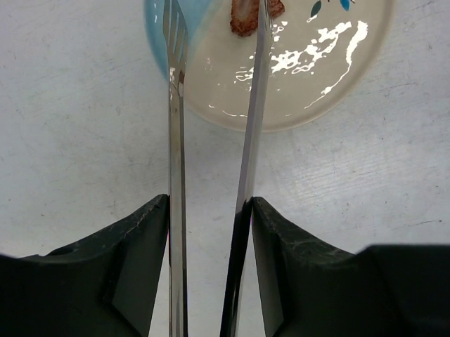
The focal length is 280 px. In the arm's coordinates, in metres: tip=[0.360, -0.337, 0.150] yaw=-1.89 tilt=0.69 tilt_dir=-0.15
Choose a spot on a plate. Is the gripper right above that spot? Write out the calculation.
Plate: pixel (328, 41)
Spot straight below the gripper: (233, 160)
Gap right in the picture ≈ 0.082 m
Gap up in the picture ≈ 0.107 m
Picture right, in the arm's axes = (cos(yaw), sin(yaw)) = (cos(-1.89), sin(-1.89)) = (-0.314, -0.949)
Picture up, in the arm's axes = (-sin(yaw), cos(yaw)) = (0.949, -0.314)
Move = gap right * picture right + gap up * picture up = 0.082 * (-0.314, -0.949) + 0.107 * (0.949, -0.314) = (0.076, -0.111) m
New position = tip + move = (0.360, -0.337) + (0.076, -0.111) = (0.436, -0.448) m
Length of the move = sqrt(0.076^2 + (-0.111)^2) = 0.135 m
Lined up (within 0.02 m)? 0.135 >= 0.02, so no
